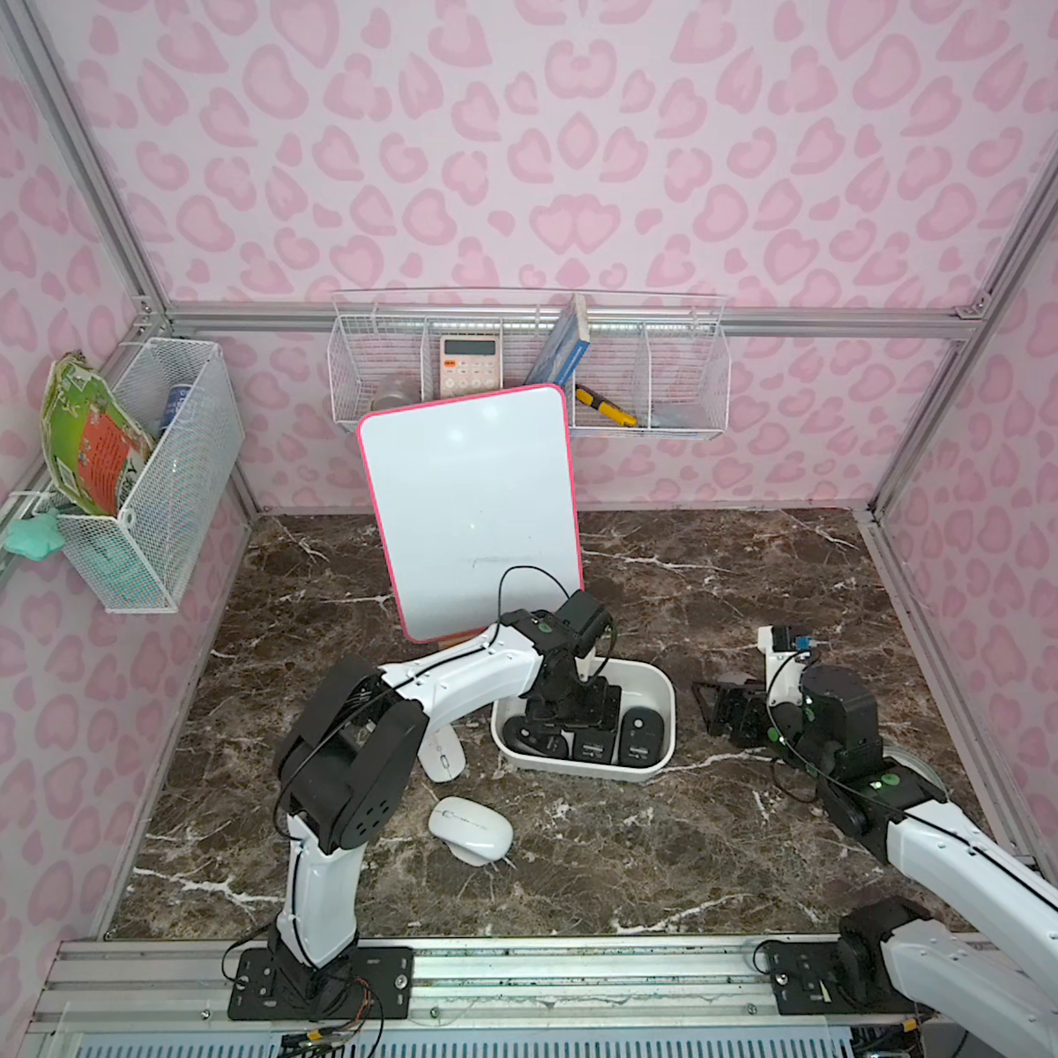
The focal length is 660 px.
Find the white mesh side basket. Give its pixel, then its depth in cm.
(145, 559), 74.7 cm
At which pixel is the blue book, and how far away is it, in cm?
(563, 350), 89.2 cm
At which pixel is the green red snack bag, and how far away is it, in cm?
(93, 444), 75.6 cm
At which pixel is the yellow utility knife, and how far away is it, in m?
(609, 410), 1.001 m
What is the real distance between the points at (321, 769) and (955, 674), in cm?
100.7
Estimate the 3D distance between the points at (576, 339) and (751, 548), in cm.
52.9
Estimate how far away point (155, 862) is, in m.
0.845
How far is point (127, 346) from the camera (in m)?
0.891
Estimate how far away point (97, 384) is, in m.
0.756
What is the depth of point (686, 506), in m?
1.260
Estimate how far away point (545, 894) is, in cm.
81.1
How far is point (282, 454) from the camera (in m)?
1.182
